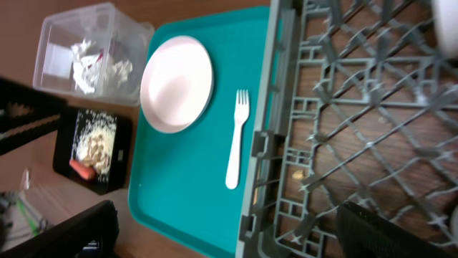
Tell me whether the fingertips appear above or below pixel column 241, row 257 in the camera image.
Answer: above
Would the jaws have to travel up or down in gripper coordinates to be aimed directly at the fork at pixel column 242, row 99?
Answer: down
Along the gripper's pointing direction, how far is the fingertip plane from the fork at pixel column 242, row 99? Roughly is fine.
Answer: roughly 292 mm
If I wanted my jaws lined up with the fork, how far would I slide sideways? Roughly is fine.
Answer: right: 22 mm
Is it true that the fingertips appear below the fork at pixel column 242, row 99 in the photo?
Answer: yes
